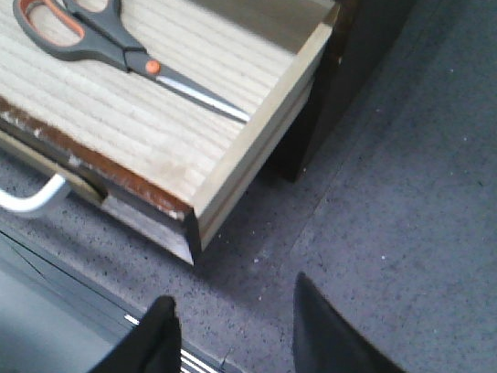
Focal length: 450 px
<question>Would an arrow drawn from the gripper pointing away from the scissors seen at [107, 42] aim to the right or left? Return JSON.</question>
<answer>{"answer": "right"}</answer>
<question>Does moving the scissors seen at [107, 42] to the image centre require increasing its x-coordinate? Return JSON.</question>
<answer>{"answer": "yes"}</answer>
